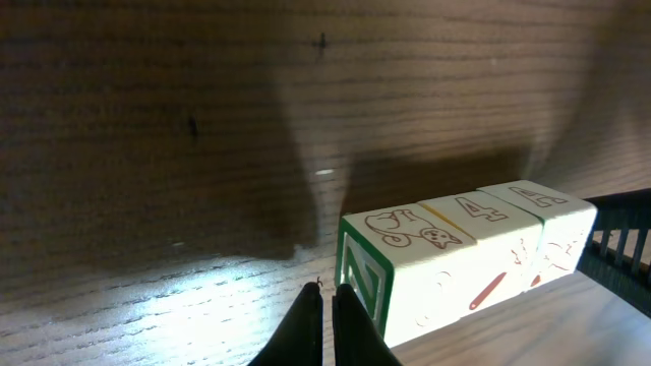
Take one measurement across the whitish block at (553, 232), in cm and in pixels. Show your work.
Physical size ≈ 3.7 cm
Edges: (529, 181), (572, 272)
Size in pixels = sqrt((572 - 529)^2 + (272 - 181)^2) = 101 px
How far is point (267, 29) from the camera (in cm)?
7.8
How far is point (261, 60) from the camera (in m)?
0.080
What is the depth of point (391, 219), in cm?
10.5
